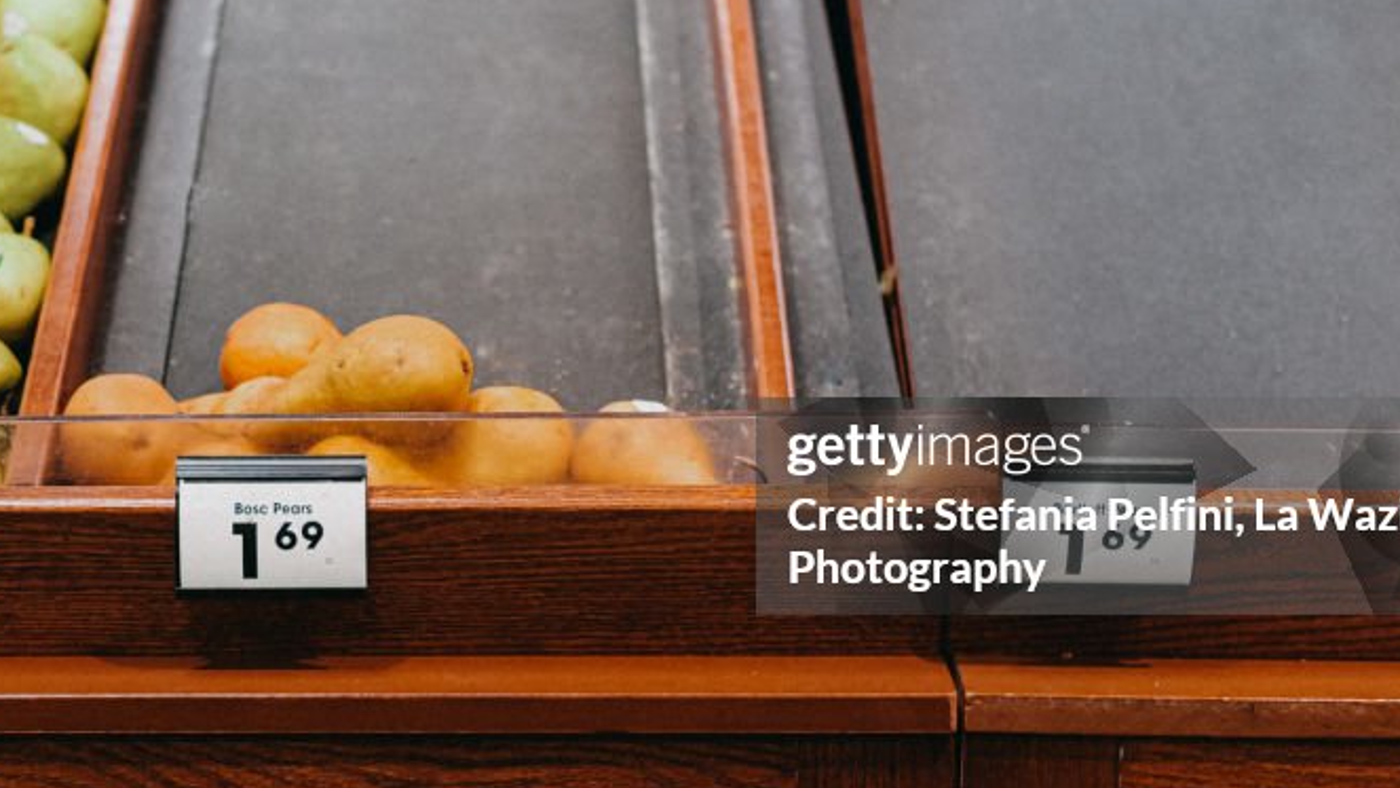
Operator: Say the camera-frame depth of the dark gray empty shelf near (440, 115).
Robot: approximately 1.34 m
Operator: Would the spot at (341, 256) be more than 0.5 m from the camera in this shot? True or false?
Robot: true
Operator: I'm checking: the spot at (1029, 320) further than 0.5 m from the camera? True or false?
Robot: true
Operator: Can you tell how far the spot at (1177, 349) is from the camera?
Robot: approximately 1.21 m
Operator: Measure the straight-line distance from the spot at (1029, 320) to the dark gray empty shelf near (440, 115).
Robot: approximately 0.34 m
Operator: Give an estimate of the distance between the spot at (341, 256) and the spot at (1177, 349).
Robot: approximately 0.42 m
